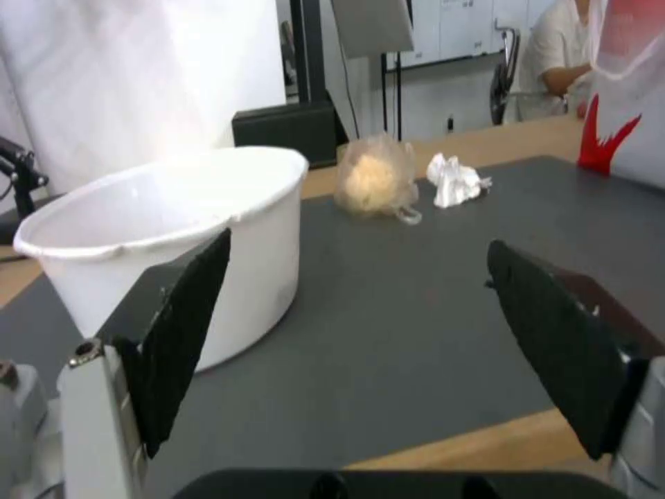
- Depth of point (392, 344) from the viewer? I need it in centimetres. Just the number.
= 25.5
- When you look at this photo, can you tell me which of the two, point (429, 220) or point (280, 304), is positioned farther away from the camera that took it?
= point (429, 220)
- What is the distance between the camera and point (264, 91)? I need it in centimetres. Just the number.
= 76.5
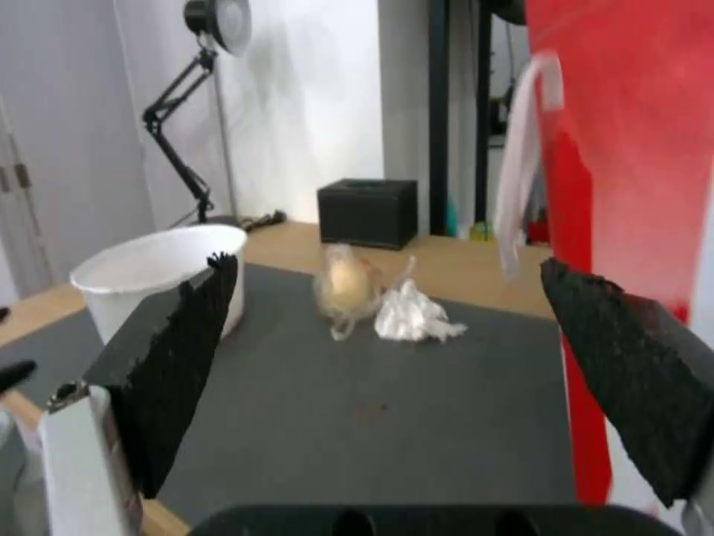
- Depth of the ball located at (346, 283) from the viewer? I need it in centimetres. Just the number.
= 51.2
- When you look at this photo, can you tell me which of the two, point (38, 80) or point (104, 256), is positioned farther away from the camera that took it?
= point (38, 80)
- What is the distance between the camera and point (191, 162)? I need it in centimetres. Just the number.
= 118.3
